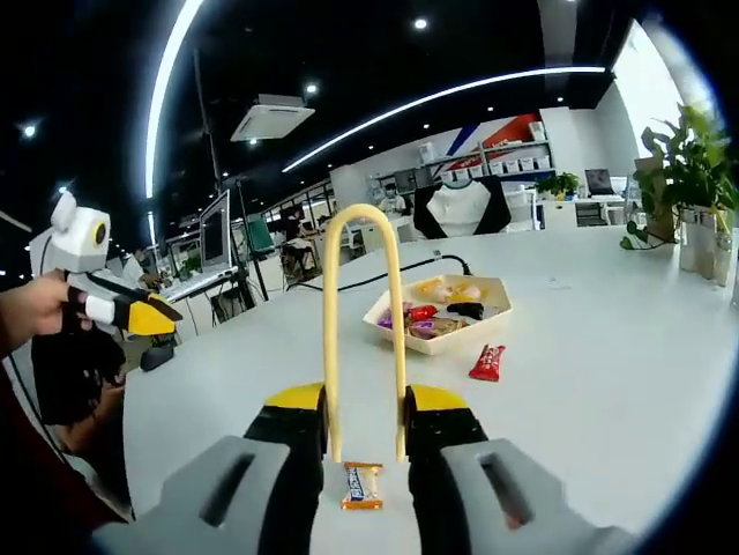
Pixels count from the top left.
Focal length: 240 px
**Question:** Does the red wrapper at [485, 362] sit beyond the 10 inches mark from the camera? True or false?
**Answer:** false

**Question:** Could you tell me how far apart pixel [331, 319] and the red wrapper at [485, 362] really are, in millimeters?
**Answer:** 190 millimeters

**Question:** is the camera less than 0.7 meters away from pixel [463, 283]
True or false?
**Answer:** true

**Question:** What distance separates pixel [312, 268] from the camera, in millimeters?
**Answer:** 4542 millimeters

